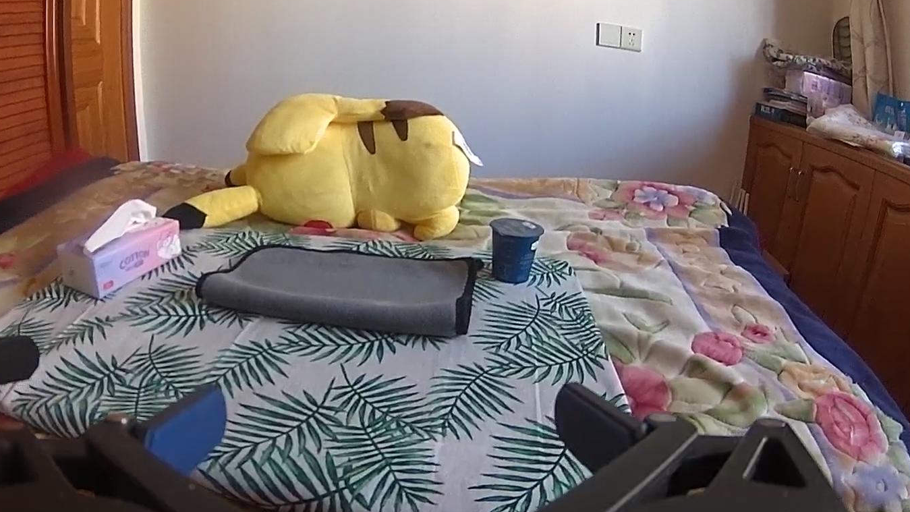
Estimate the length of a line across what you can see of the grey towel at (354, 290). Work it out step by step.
Actual size ~ 29.0 cm
Opposite edges: (198, 280), (471, 298)
Size in the image = sqrt((471 - 198)**2 + (298 - 280)**2) = 274 px
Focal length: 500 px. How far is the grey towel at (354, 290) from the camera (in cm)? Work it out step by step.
Distance from the camera = focal length * actual size / size in the image = 500 * 29.0 / 274 = 52.9 cm
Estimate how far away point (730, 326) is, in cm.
53.9
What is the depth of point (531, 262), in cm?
59.8
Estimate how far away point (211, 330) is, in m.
0.48
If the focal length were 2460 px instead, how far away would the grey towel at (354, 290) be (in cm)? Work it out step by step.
Distance from the camera = focal length * actual size / size in the image = 2460 * 29.0 / 274 = 260.4 cm
